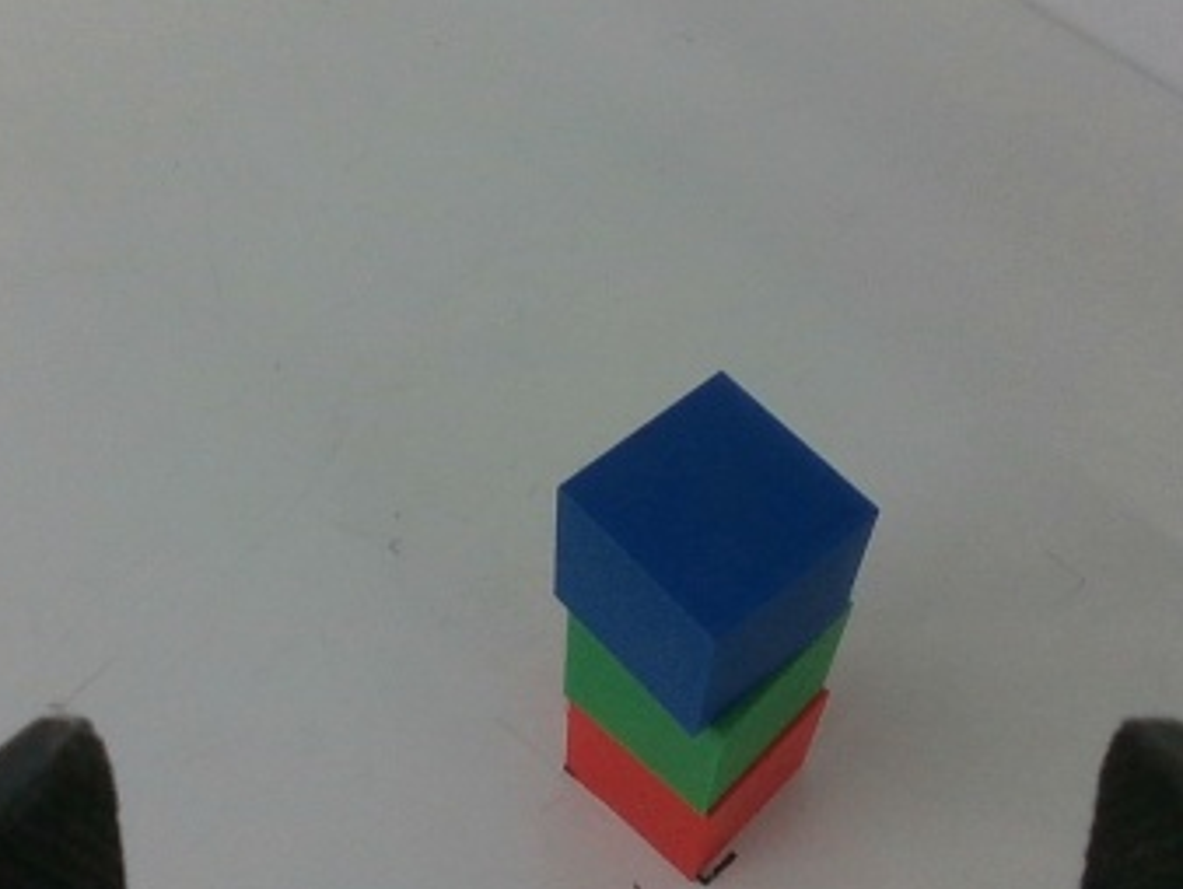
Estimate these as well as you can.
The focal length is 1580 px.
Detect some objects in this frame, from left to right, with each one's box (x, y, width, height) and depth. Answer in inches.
- blue cube: [556, 374, 322, 358]; 13.2 in
- green cube: [564, 606, 286, 206]; 15.2 in

